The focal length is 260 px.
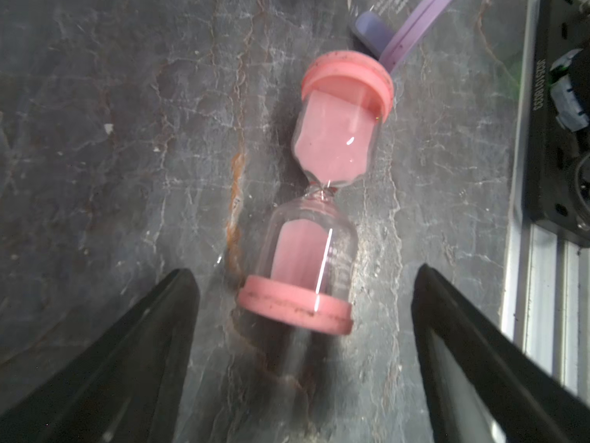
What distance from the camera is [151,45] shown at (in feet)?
0.43

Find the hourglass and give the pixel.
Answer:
[326,196]

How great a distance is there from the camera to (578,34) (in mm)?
188

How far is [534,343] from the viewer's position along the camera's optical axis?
0.15 m

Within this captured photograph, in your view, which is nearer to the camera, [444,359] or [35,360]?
[444,359]

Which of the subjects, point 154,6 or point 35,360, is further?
point 154,6

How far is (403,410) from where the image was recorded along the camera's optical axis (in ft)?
0.41

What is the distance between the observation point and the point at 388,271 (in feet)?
0.45

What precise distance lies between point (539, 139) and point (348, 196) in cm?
14.1

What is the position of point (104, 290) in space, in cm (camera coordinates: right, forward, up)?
(-7.9, 11.1, -2.7)

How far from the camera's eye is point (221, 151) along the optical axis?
128 mm

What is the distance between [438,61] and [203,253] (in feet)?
0.60

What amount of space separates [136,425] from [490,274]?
17.4cm

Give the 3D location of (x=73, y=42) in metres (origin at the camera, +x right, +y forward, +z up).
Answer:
(-0.106, 0.123, 0.080)

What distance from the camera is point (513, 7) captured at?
0.639ft

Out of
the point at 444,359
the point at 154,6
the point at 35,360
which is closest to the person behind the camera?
the point at 444,359

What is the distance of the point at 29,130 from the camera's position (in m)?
0.11

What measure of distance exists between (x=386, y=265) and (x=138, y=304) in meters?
0.11
